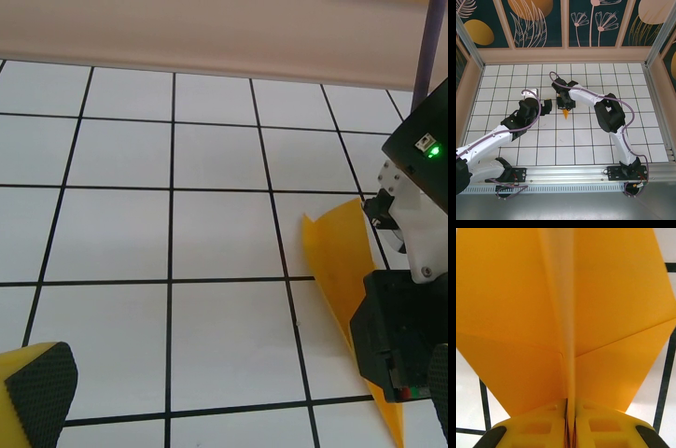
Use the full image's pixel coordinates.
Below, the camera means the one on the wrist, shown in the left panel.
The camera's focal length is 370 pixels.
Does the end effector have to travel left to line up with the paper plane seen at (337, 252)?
no
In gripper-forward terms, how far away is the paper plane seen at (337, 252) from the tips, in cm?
21.8 centimetres
